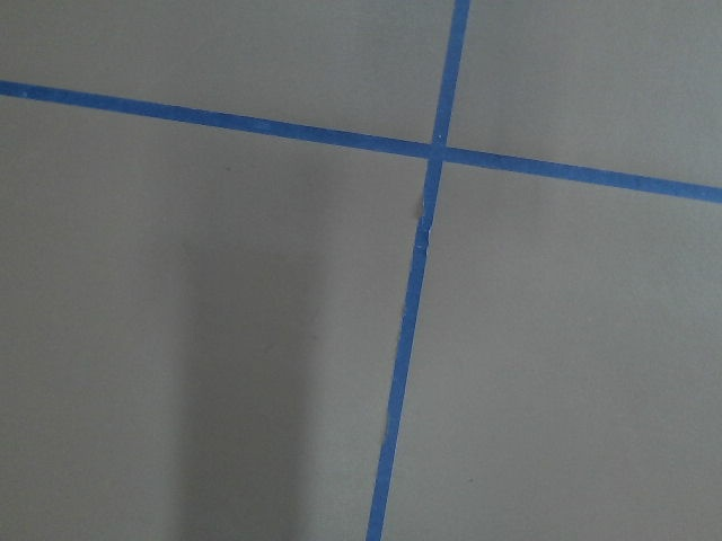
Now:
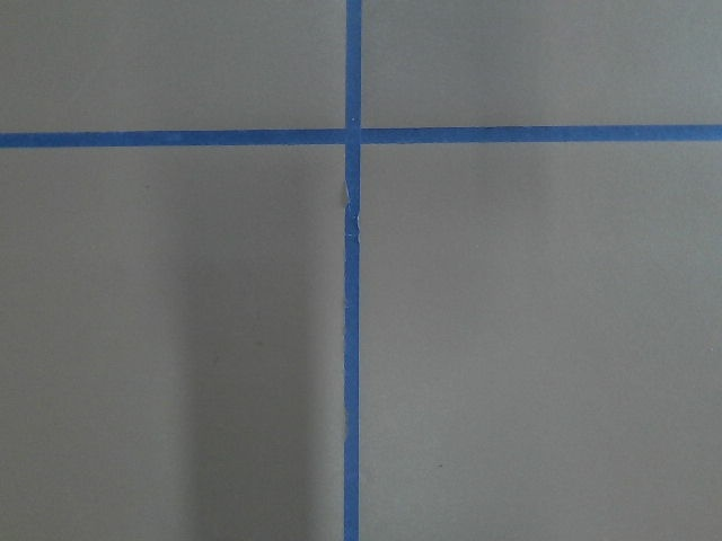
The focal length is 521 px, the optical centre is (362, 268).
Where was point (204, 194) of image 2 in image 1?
[285, 185]
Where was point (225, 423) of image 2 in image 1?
[268, 409]
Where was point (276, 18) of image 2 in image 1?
[382, 29]
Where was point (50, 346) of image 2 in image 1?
[107, 309]
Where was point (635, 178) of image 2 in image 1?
[695, 235]
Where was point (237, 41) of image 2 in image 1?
[340, 44]
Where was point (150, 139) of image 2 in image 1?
[241, 124]
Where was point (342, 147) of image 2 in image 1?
[425, 161]
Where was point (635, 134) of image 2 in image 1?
[701, 194]
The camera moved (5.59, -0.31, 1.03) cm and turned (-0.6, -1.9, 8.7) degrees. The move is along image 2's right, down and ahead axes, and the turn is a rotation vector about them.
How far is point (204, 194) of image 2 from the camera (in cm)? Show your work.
Same point in image 1: (285, 185)
Lens distortion: small
Without the rotation = (285, 185) rotated by (0.6, 1.9, -8.7) degrees = (290, 191)
Parallax in x = 290 - 204 = 86 px
Pixels from centre = 290 - 362 = -72 px
Depth = (focal length · move right - pixels from centre · move ahead) / parallax = (521 · 5.59 - (-72) · 1.03) / 86 = (2912.39 - (-74.16)) / 86 = 2986.55 / 86 = 34.7 cm
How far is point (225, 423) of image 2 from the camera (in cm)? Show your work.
Same point in image 1: (268, 409)
Lens distortion: small
Without the rotation = (268, 409) rotated by (0.6, 1.9, -8.7) degrees = (308, 414)
Parallax in x = 308 - 225 = 83 px
Pixels from centre = 308 - 362 = -54 px
Depth = (focal length · move right - pixels from centre · move ahead) / parallax = (521 · 5.59 - (-54) · 1.03) / 83 = (2912.39 - (-55.62)) / 83 = 2968.01 / 83 = 35.8 cm
